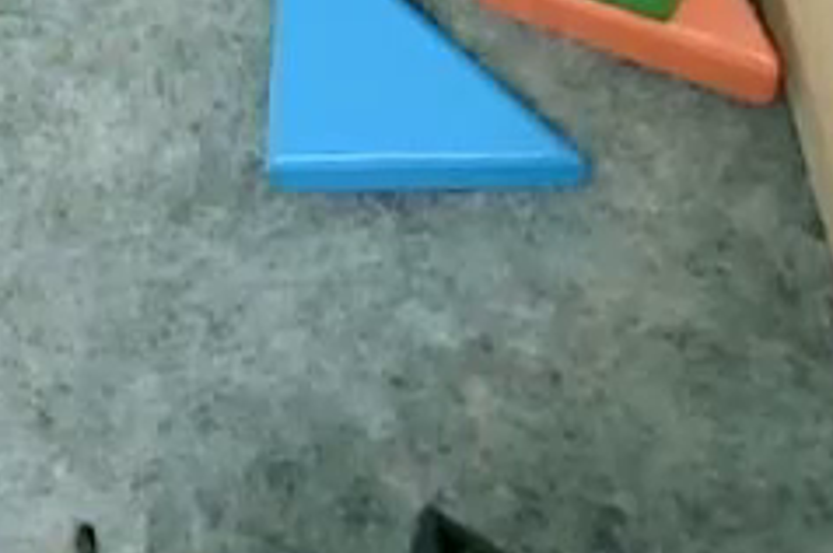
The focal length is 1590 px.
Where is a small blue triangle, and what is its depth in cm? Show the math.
Location: (383, 103)
Endpoints: (310, 186), (443, 33)
Apparent span = √((443 - 310)² + (186 - 33)²) = 203 px
Actual span ≈ 2.1 cm
Depth = focal length · actual span / apparent span = 1590 · 2.1 / 203 = 16.4 cm
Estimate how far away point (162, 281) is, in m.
0.162
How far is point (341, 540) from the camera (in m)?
0.150
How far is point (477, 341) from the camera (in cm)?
15.6
